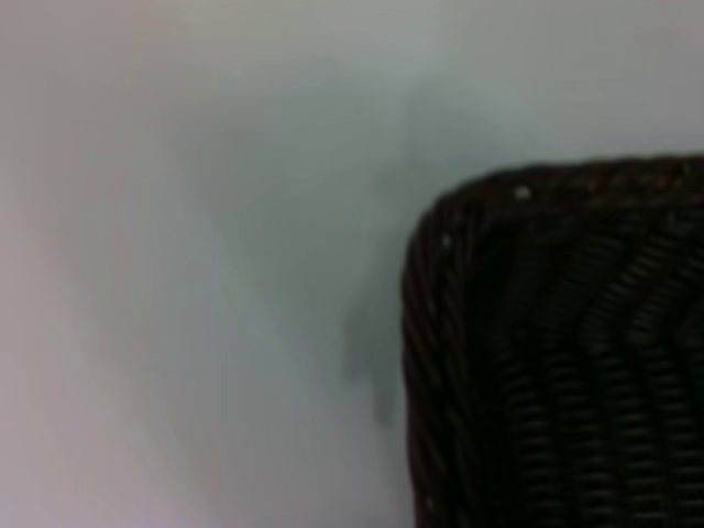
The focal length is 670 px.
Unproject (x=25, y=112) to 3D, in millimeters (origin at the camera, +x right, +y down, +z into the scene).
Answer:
(-146, -71, 310)

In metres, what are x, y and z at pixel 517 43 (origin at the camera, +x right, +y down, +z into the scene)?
(0.086, -0.112, 0.338)

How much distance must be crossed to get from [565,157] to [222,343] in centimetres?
18.4

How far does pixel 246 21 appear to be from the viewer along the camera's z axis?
33.1cm

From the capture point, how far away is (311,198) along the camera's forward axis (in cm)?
30.8

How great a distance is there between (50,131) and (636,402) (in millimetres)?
288

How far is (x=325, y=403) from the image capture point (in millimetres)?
285

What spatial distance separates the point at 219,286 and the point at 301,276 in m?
0.036

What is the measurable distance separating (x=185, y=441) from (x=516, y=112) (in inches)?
8.47

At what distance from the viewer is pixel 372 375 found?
29.0 cm

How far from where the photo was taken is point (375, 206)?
309 mm

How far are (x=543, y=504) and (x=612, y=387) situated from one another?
5.9 cm

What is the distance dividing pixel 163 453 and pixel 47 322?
0.242ft

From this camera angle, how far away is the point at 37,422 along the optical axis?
0.272 m

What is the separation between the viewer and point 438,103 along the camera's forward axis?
326 mm

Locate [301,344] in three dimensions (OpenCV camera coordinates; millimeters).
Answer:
(-19, 34, 290)

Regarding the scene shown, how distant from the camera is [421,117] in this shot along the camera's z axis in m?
0.323

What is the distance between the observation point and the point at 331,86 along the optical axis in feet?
1.064
